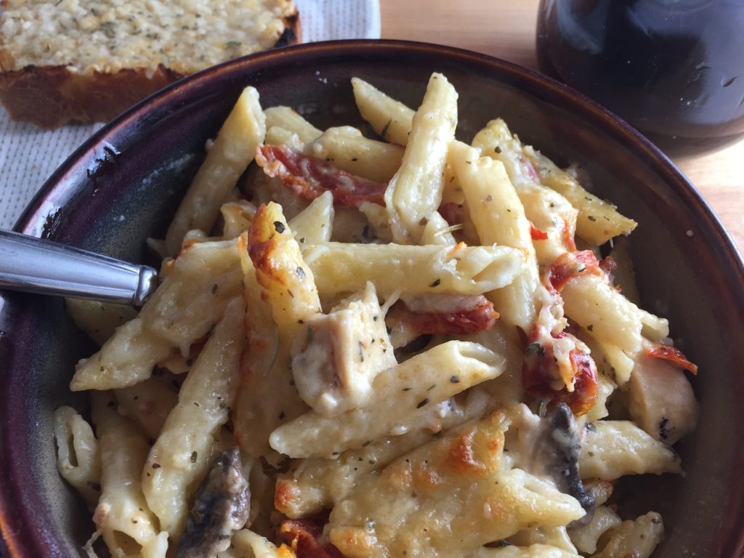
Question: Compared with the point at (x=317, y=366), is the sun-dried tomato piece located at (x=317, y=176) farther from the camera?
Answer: Yes

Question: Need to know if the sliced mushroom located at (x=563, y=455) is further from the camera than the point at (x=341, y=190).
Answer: No

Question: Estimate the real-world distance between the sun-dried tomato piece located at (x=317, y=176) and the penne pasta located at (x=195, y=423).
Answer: 7.2 cm

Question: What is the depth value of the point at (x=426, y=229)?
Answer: 22.2 cm

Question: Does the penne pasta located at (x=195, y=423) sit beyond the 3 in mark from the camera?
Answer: Yes

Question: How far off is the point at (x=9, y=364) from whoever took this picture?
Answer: 20.7 cm

